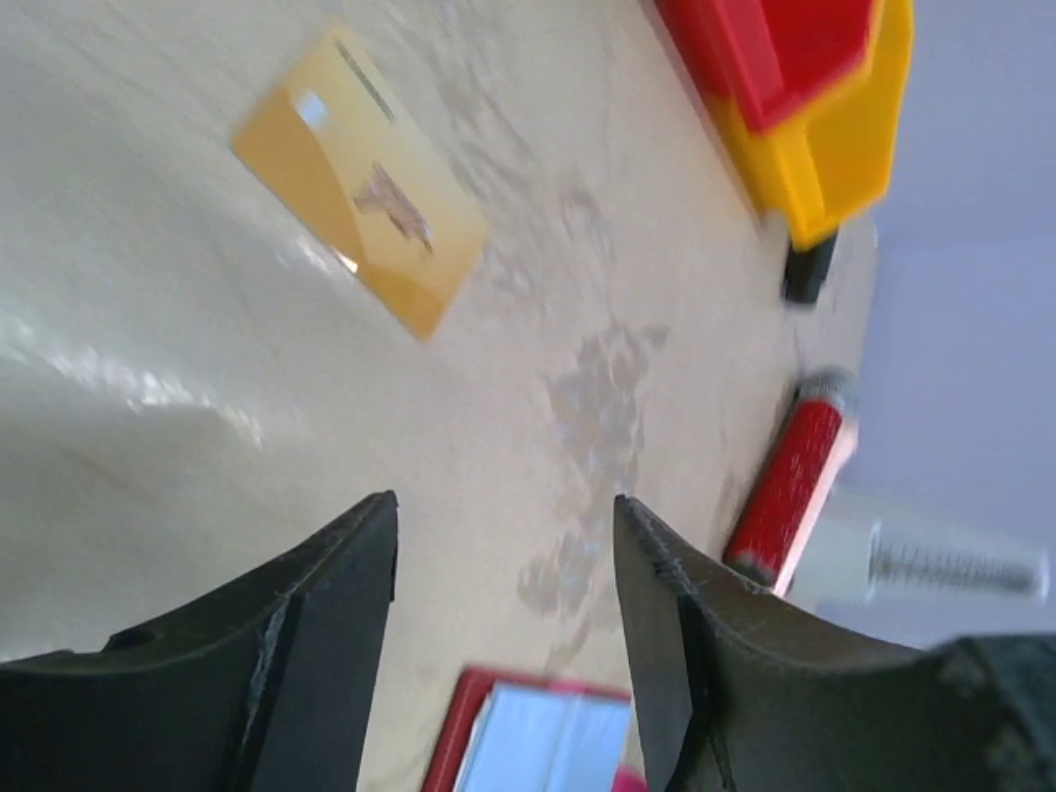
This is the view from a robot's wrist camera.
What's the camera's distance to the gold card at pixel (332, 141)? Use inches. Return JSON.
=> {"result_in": 7.2}
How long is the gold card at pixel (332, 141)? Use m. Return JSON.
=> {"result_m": 0.083}
